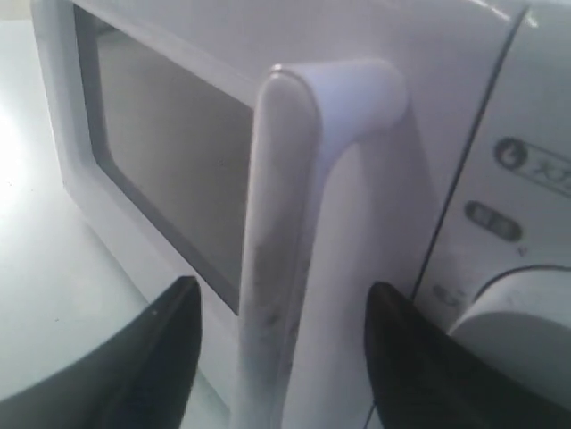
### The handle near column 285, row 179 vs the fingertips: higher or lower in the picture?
Higher.

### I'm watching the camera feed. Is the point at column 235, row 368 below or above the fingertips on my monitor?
Below.

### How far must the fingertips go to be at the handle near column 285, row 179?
About 0.039 meters.

